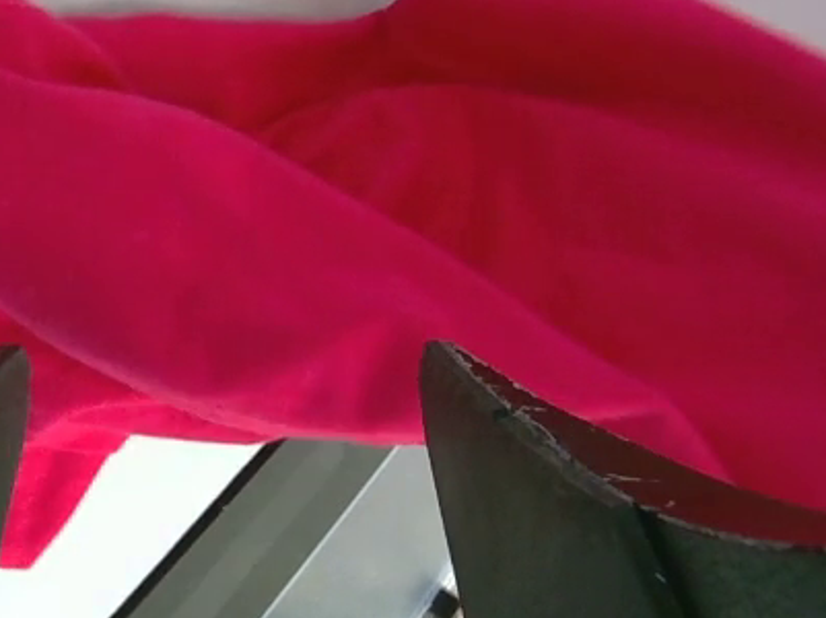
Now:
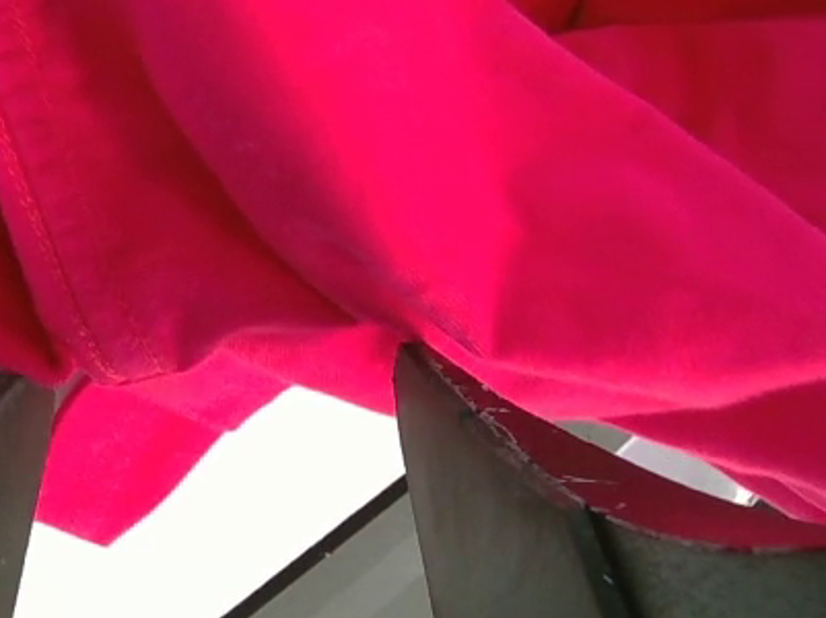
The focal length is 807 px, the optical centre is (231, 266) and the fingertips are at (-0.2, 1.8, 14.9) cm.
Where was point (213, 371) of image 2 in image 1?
[66, 431]
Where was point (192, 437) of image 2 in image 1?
[81, 465]
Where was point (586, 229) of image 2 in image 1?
[333, 316]
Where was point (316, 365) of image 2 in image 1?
[140, 422]
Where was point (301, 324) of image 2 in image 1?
[117, 402]
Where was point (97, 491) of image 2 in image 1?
[12, 529]
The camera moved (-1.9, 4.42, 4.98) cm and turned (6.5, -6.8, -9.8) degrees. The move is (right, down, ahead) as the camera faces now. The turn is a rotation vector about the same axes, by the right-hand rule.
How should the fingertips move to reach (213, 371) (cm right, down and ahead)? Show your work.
Match in image 1: (66, 431)
Lens distortion: small
Without the rotation = (66, 431) rotated by (-6.5, 6.8, 9.8) degrees = (127, 501)
Parallax in y = 501 - 371 = 130 px
Pixels from centre = 501 - 266 = 235 px
Depth = (focal length * move down - pixels from centre * move ahead) / parallax = (807 * 4.42 - 235 * 4.98) / 130 = (3566.94 - 1170.3) / 130 = 2396.64 / 130 = 18.4 cm
Right of the camera = (x - centre x) * depth / focal length = (213 - 231) * 18.4 / 807 = -0.4 cm
Down from the camera = (y - centre y) * depth / focal length = (371 - 266) * 18.4 / 807 = 2.4 cm
Offset = (right, down, depth) - fingertips = (-0.4, 2.4, 18.4) - (-0.2, 1.8, 14.9) = (-0.2, 0.6, 3.5) cm
Between the fingers? no
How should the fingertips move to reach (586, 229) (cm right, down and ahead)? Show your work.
Match in image 1: (333, 316)
Lens distortion: small
Without the rotation = (333, 316) rotated by (-6.5, 6.8, 9.8) degrees = (416, 437)
Parallax in y = 437 - 229 = 208 px
Pixels from centre = 437 - 266 = 171 px
Depth = (focal length * move down - pixels from centre * move ahead) / parallax = (807 * 4.42 - 171 * 4.98) / 208 = (3566.94 - 851.58) / 208 = 2715.36 / 208 = 13.1 cm
Right of the camera = (x - centre x) * depth / focal length = (586 - 231) * 13.1 / 807 = 5.8 cm
Down from the camera = (y - centre y) * depth / focal length = (229 - 266) * 13.1 / 807 = -0.6 cm
Offset = (right, down, depth) - fingertips = (5.8, -0.6, 13.1) - (-0.2, 1.8, 14.9) = (6.0, -2.4, -1.8) cm
Between the fingers? no
